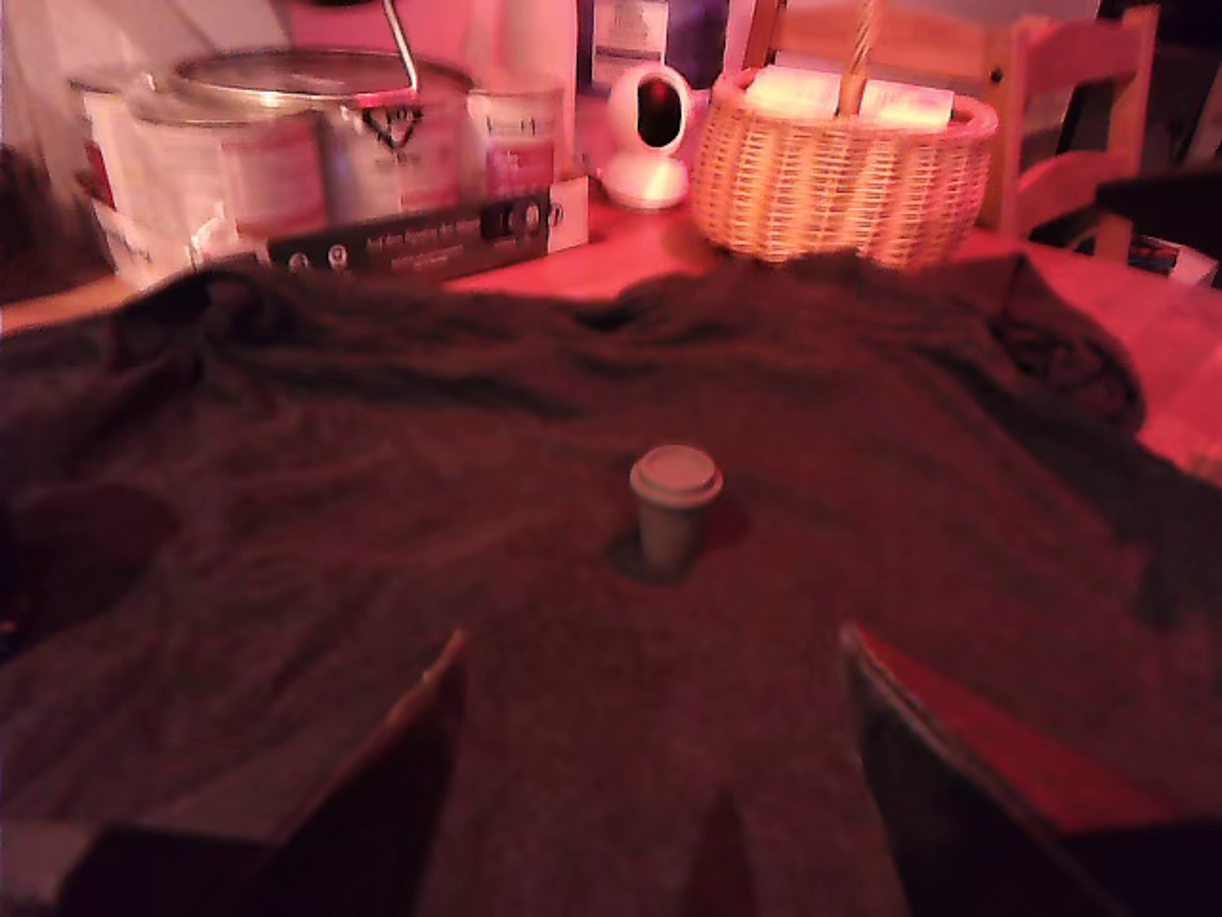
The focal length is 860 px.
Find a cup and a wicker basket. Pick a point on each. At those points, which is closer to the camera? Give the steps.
Cup: pixel (676, 478), depth ≈ 33.1 cm
Wicker basket: pixel (787, 190), depth ≈ 62.2 cm
Comparison: 33.1 < 62.2
Answer: cup
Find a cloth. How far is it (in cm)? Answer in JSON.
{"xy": [277, 478], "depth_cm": 37.7}
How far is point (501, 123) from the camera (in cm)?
59.9
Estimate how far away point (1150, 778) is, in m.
0.267
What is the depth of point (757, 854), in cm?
23.9
